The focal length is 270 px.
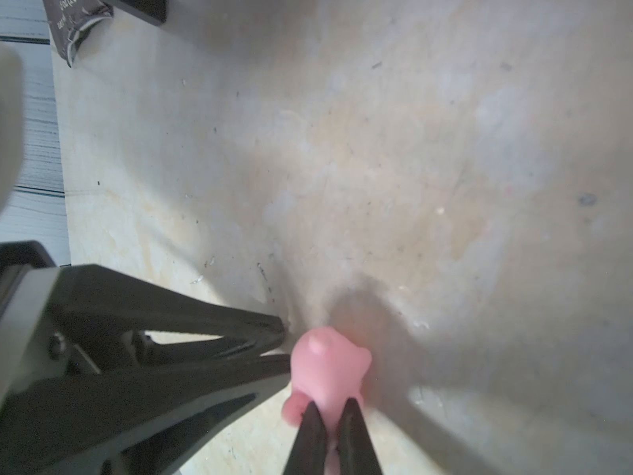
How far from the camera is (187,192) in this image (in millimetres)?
184

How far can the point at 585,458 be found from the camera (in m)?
0.056

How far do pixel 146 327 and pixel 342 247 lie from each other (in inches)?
2.82

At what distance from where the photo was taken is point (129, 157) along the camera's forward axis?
25.4 centimetres

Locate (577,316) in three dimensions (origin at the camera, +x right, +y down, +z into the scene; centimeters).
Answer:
(5.9, 1.7, 5.6)

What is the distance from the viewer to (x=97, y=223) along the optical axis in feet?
1.182

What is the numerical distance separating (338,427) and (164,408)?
1.92 inches

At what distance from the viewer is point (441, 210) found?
74 mm

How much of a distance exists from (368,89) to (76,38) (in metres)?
0.376

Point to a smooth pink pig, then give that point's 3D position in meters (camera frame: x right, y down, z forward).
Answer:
(327, 366), at (0.004, 0.037, 0.080)

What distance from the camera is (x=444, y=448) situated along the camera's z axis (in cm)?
7.9

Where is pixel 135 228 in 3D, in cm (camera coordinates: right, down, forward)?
(-17.2, -0.7, 26.5)

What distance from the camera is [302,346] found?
8.6cm

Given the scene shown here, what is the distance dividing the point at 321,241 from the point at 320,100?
1.93 inches

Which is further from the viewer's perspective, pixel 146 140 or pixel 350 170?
pixel 146 140

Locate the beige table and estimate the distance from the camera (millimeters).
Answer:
(492, 164), 65 millimeters

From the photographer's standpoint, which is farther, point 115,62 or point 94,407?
point 115,62

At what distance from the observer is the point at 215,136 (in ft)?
0.503
